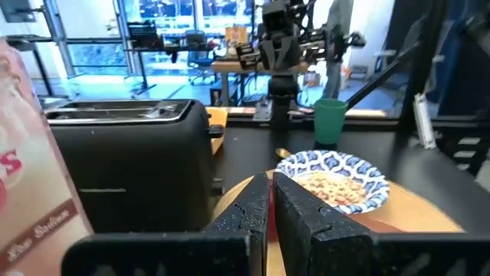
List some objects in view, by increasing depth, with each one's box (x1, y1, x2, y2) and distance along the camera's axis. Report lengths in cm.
red object: [0, 180, 7, 215], 17.3 cm
pink carton: [0, 38, 91, 276], 19.7 cm
black toaster: [46, 100, 223, 232], 29.1 cm
round wooden board: [214, 177, 464, 276], 40.2 cm
blue patterned bowl: [276, 150, 389, 215], 41.3 cm
gold spoon: [276, 148, 292, 159], 57.8 cm
green cup: [314, 98, 348, 145], 59.0 cm
orange tray: [206, 107, 228, 154], 64.7 cm
office chair: [185, 30, 215, 85], 397.1 cm

